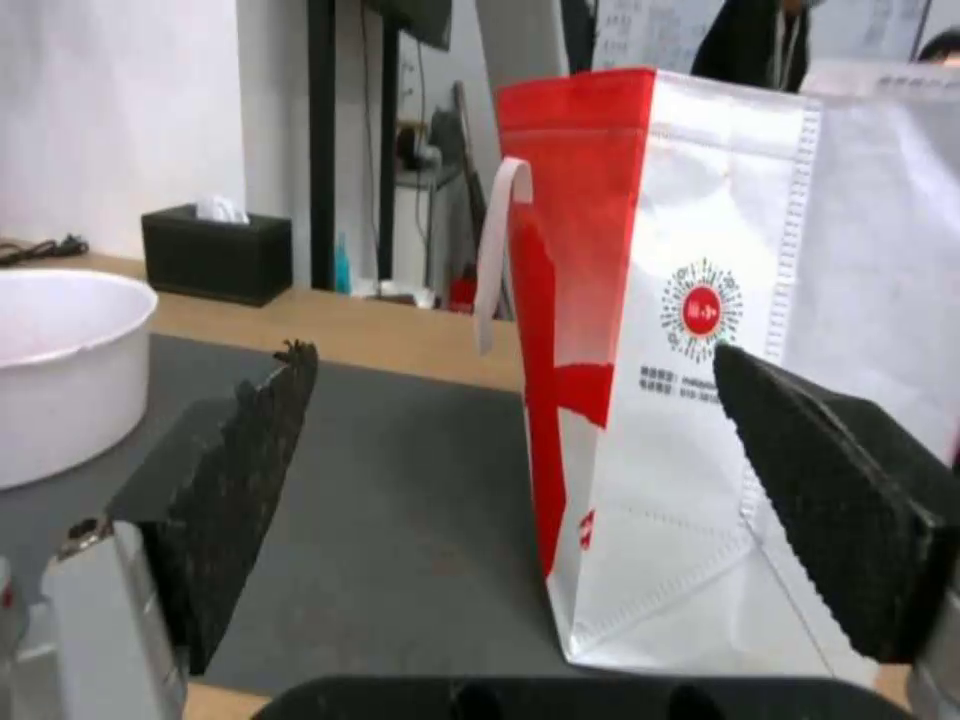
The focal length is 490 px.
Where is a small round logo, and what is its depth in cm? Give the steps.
Position in the image: (701, 311)
Endpoints: (664, 290), (735, 330)
Apparent size = sqrt((735 - 664)**2 + (330 - 290)**2) = 81 px
Physical size ~ 4.5 cm
Depth = focal length * physical size / apparent size = 490 * 4.5 / 81 = 27.2 cm
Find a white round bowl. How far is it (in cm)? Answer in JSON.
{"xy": [68, 426], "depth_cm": 41.1}
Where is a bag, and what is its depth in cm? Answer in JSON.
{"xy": [655, 221], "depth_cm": 28.3}
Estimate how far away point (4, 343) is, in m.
0.51
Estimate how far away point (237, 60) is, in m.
0.82
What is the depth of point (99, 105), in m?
0.86
